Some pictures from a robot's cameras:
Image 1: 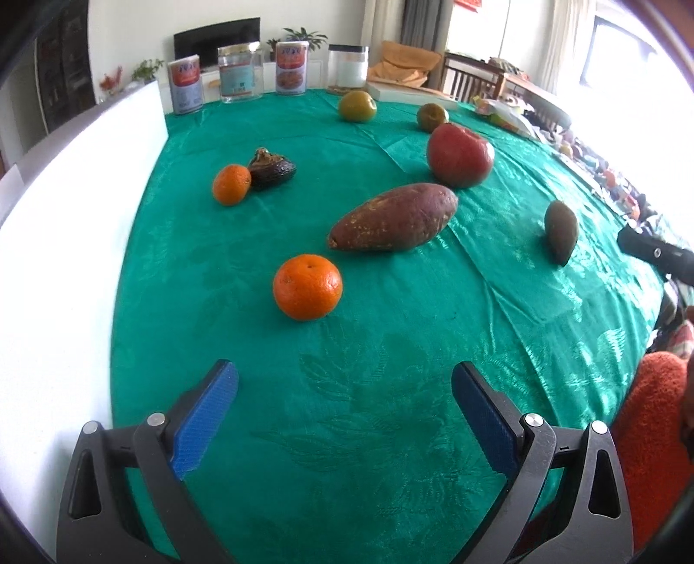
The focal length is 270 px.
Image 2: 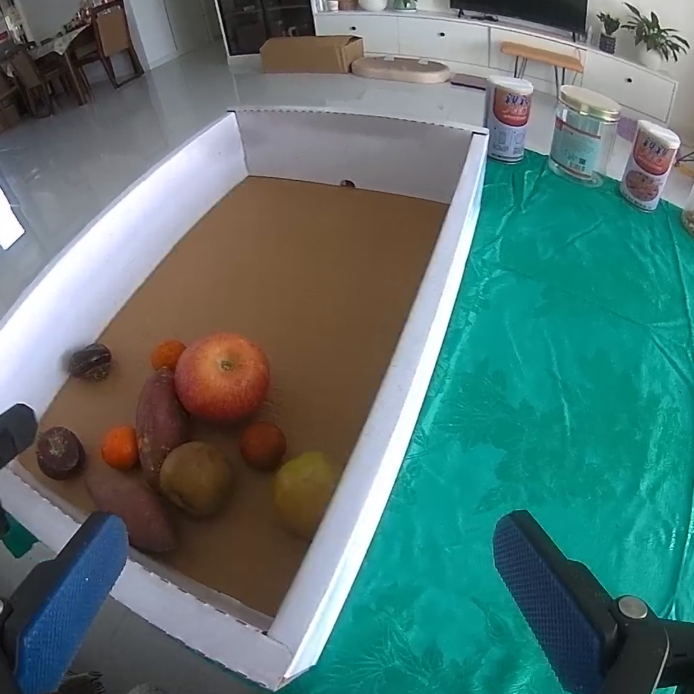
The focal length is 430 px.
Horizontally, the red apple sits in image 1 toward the right.
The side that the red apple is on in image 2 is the left.
